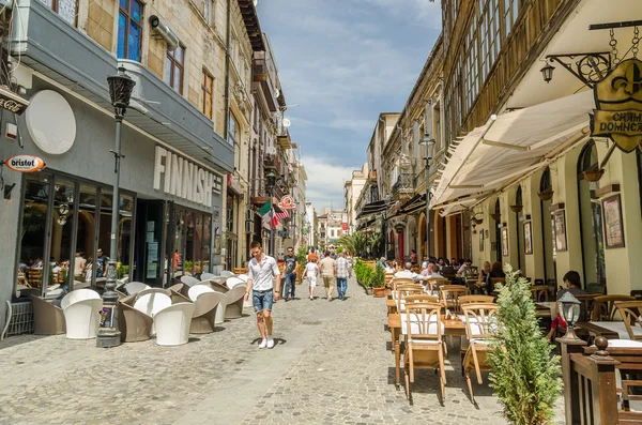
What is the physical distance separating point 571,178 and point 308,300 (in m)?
9.80

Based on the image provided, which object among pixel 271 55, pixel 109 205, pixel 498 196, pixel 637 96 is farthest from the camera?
pixel 271 55

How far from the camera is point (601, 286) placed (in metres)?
8.34

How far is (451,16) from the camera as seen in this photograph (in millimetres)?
18453

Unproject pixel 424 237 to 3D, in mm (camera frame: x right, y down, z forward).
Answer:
(6027, 1437, 26422)

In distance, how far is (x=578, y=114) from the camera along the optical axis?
623 centimetres

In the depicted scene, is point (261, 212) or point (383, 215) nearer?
point (261, 212)

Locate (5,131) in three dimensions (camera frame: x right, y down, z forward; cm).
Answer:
(-535, -138, 769)

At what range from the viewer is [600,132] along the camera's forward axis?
4.88 metres

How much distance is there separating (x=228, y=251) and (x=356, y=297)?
313 inches

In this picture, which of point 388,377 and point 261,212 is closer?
point 388,377

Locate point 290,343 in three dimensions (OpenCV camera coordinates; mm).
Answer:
(-555, 2377, 8242)

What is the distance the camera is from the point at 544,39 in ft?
22.4

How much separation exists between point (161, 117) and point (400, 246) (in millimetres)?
27395

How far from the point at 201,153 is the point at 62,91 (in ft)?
20.7

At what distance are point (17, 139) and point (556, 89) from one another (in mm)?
9944

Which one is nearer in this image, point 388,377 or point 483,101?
point 388,377

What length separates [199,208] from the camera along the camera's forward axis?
17.4 metres

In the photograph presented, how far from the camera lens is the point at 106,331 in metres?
7.48

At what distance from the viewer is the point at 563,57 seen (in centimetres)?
705

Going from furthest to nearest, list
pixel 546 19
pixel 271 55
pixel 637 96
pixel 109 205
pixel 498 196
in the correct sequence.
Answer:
1. pixel 271 55
2. pixel 498 196
3. pixel 109 205
4. pixel 546 19
5. pixel 637 96

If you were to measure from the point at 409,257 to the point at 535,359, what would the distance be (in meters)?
27.2

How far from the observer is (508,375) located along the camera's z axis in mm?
3496
